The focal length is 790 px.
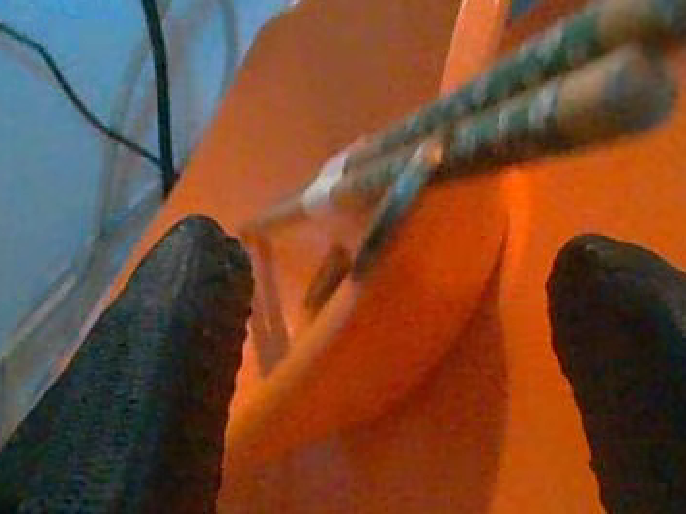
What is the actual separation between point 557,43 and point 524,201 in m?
0.115

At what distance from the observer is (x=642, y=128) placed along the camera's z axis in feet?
0.196

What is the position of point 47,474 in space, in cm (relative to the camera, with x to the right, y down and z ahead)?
(-2.3, 1.7, 6.2)

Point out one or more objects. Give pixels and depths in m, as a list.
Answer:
- chopsticks (520, 109): 0.070 m

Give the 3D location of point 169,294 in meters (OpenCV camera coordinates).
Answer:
(-0.018, 0.004, 0.081)

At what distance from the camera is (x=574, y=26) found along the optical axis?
0.217ft

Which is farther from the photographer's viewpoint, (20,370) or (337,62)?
(20,370)

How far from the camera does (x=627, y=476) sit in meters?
0.082

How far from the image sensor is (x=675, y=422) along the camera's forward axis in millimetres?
71

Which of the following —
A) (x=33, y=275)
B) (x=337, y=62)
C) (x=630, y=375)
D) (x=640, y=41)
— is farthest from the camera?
(x=33, y=275)

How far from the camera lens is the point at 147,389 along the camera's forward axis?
2.69 inches

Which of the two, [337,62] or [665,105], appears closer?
[665,105]

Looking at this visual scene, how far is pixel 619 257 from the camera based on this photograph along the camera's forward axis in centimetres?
9.0

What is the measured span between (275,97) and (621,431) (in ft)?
0.693

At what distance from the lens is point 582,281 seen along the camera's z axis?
9.4 cm

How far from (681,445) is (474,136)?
0.112 ft

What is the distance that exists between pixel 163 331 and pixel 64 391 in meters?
0.010

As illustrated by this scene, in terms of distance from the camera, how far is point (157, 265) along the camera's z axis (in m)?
0.086
